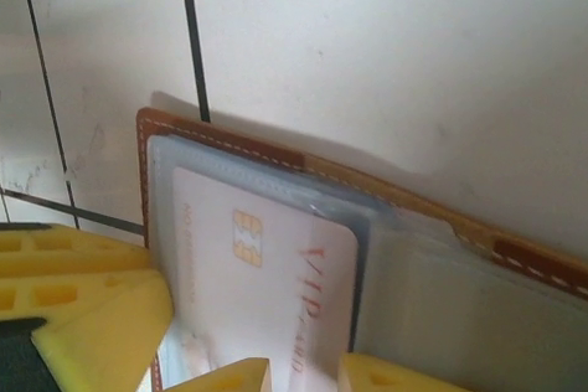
Question: Centring the card holder near [469, 304] horizontally in the frame: does it need to travel right or left?
Answer: left

Question: With respect to the card holder near [469, 304], is the pale credit card near [264, 285] on the right or the left as seen in the photo?
Answer: left

Question: Would a 0.03 m forward shift leave the gripper's fingertips short of the pale credit card near [264, 285]? Reply YES or NO.
Answer: NO

